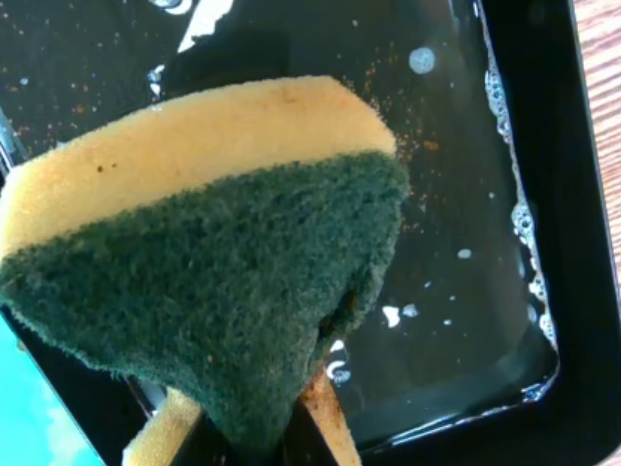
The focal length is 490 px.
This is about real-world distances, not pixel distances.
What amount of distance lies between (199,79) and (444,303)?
0.131 meters

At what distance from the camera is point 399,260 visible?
197 mm

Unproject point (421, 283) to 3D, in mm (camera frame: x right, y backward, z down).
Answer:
(44, -202, 20)

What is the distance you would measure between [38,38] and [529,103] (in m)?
0.166

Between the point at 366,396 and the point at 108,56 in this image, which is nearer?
the point at 108,56

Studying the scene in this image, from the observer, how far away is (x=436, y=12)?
16.9cm

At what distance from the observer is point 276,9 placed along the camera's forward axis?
0.160 m

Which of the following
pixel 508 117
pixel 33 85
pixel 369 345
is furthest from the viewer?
pixel 369 345

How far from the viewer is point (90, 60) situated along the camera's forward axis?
0.157 m

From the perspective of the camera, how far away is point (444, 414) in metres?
0.225

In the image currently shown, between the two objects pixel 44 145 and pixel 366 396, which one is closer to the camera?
pixel 44 145

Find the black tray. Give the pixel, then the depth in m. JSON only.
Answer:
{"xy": [526, 197], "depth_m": 0.194}

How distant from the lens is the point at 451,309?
0.680 feet

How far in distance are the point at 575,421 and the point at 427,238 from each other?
98mm

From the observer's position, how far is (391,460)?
0.223 m

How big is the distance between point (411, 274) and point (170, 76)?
11.8 centimetres

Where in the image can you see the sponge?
(212,257)

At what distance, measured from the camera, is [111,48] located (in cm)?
15.7

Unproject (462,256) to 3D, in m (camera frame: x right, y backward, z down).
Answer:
(0.059, -0.200, 0.009)
